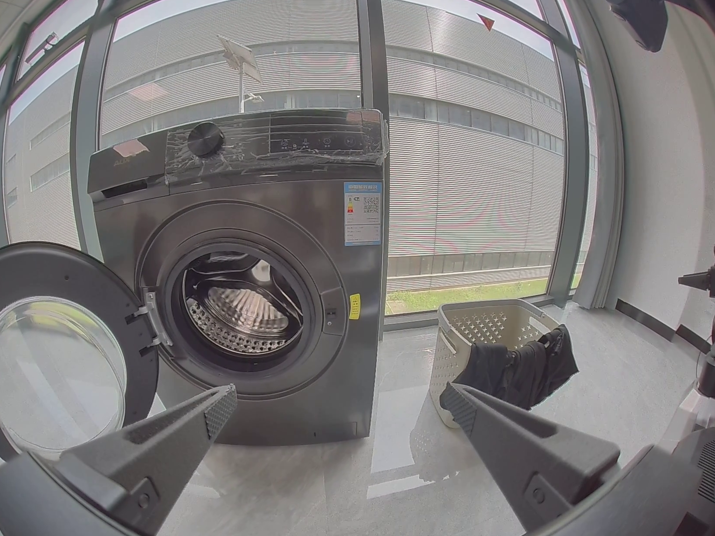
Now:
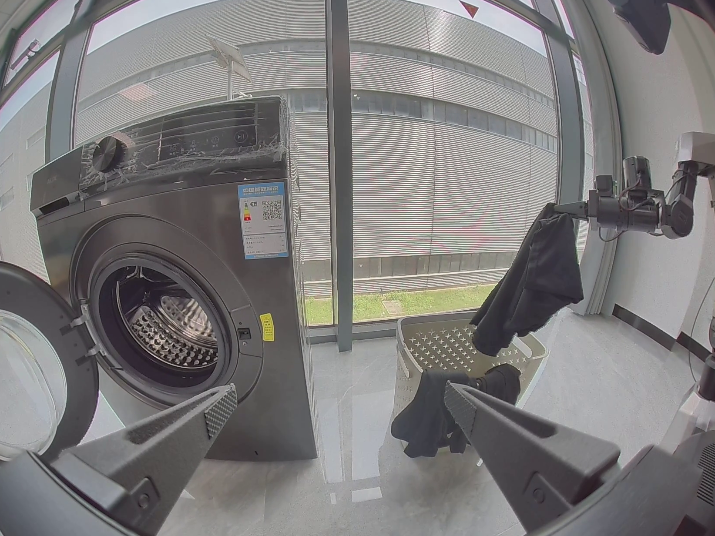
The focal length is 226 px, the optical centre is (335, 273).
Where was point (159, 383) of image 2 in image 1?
[224, 371]
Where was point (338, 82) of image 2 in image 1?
[377, 91]
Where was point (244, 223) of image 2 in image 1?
[347, 215]
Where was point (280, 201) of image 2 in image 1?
[378, 197]
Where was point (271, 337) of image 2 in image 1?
[356, 316]
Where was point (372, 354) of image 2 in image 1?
[402, 344]
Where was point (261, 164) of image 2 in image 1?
[364, 165]
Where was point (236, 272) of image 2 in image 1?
[333, 257]
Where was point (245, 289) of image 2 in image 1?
[340, 272]
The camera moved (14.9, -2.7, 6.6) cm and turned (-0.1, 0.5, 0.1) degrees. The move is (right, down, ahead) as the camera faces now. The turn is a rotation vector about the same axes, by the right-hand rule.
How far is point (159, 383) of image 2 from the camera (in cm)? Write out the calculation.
Same point in image 1: (224, 371)
Lens distortion: too large to triangulate
Depth ≈ 40.3 cm
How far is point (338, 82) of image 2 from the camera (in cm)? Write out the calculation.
Same point in image 1: (377, 91)
Lens distortion: too large to triangulate
Depth ≈ 66.9 cm
